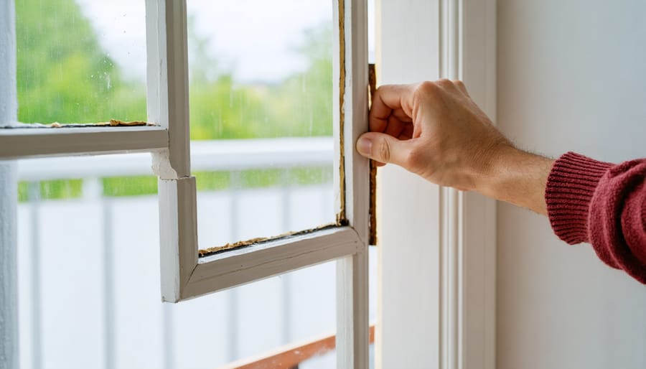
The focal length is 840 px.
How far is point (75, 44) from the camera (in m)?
0.81
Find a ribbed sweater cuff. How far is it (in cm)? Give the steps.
Position in the image: (572, 194)
Opposite edges: (564, 240), (579, 154)
Apparent span = √((579 − 564)² + (240 − 154)²) = 87 px
True span ≈ 9.5 cm
Distance = focal length × true span / apparent span = 840 × 9.5 / 87 = 91.7 cm
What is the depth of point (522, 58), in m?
1.14
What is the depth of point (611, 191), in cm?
84.7
